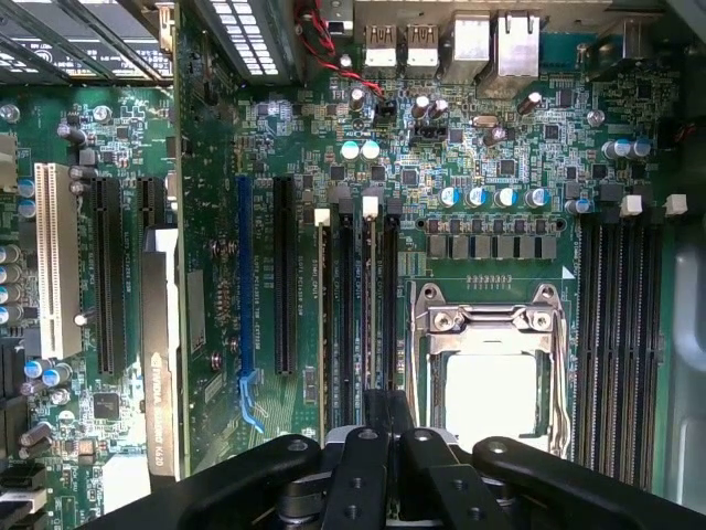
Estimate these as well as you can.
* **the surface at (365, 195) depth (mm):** 202
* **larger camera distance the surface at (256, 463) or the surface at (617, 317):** surface at (617, 317)
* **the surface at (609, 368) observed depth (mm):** 207
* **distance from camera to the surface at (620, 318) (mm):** 206
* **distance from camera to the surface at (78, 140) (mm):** 196
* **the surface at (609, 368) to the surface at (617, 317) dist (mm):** 25
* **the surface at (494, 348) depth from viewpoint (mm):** 202
